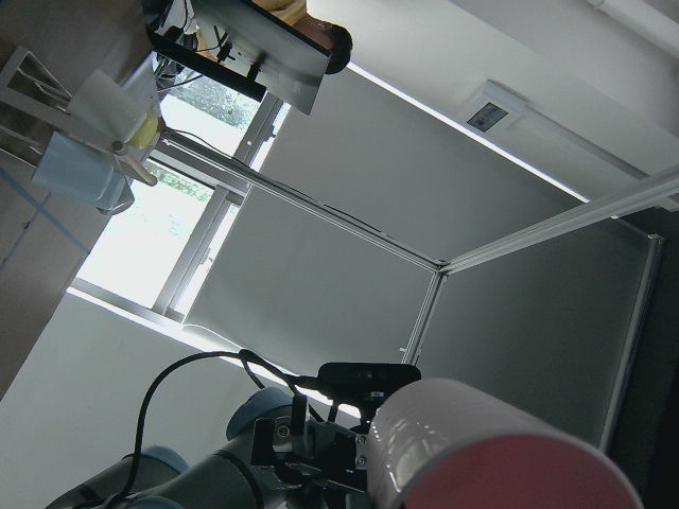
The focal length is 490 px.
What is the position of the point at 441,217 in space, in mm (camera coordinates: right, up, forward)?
(600, 232, 2906)

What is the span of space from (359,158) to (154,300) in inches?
54.26

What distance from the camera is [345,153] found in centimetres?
284.4

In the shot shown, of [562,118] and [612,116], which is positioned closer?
[612,116]

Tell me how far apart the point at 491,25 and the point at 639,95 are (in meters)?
0.78

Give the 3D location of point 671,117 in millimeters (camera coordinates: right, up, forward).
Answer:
(1550, 657, 2298)

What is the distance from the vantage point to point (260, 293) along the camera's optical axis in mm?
2566

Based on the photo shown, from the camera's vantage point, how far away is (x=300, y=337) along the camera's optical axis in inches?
101.02

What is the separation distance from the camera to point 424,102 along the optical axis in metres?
2.88

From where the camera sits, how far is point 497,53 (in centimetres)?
230.6

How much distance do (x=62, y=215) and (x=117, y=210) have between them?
0.30 meters

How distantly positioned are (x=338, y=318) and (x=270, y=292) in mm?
391

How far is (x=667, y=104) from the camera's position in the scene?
230.4cm

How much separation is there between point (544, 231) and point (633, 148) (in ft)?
6.23

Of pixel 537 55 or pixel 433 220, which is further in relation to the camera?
pixel 433 220

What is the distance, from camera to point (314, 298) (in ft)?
8.59

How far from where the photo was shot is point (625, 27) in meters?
2.31

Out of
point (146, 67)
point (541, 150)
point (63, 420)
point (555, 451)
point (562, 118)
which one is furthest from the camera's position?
point (541, 150)

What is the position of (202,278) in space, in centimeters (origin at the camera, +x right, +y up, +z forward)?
(-74.9, -11.4, 268.0)

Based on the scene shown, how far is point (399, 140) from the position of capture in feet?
9.57

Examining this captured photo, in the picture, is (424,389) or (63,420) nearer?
(424,389)

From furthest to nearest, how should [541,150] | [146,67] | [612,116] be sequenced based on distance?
[541,150], [612,116], [146,67]

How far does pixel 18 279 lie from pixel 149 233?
5.838 ft
